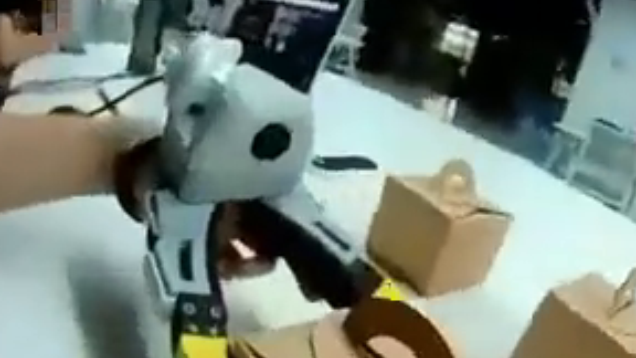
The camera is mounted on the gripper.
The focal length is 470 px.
Query: For a 27 cm opening, is the brown box located at x=436, y=235 narrow enough?
Result: yes
Query: Which of the brown box located at x=436, y=235 and the thin brown handle strip located at x=378, y=317 is at the greater distance from the camera?
Result: brown box
Query: Give the 3D distance separating the thin brown handle strip located at x=378, y=317 and the brown box located at x=436, y=235. Measure in cm. Leave out the unit.
Result: 22.7
